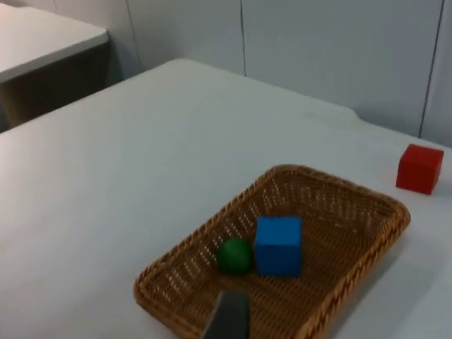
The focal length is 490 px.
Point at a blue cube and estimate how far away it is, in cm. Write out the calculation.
Position in the image: (278, 234)
Endpoints: (278, 217), (278, 276)
Size in pixels = 276 - 217 = 59 px
Physical size: about 6.8 cm
Depth = focal length * physical size / size in pixels = 490 * 6.8 / 59 = 56.5 cm
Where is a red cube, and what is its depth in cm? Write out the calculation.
Position in the image: (421, 162)
Endpoints: (414, 190), (424, 147)
Size in pixels = sqrt((424 - 414)^2 + (190 - 147)^2) = 44 px
Physical size: about 6.4 cm
Depth = focal length * physical size / size in pixels = 490 * 6.4 / 44 = 71.3 cm
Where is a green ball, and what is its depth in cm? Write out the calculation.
Position in the image: (236, 260)
Endpoints: (235, 238), (235, 274)
Size in pixels = 274 - 238 = 36 px
Physical size: about 4.2 cm
Depth = focal length * physical size / size in pixels = 490 * 4.2 / 36 = 57.2 cm
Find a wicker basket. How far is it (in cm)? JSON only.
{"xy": [353, 223], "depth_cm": 62.5}
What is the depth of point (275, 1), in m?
0.921
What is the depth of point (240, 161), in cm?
80.5
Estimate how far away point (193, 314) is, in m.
0.539
